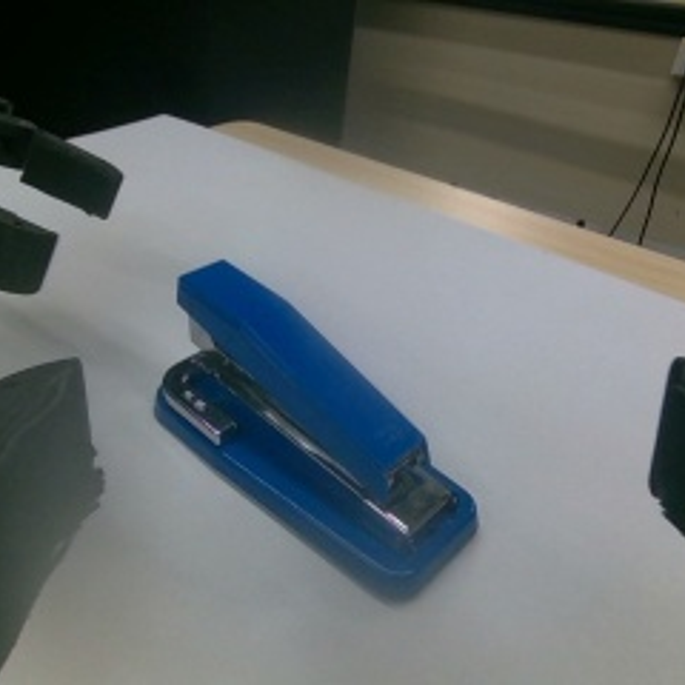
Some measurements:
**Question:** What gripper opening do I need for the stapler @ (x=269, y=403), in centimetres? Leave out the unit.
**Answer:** 5.9

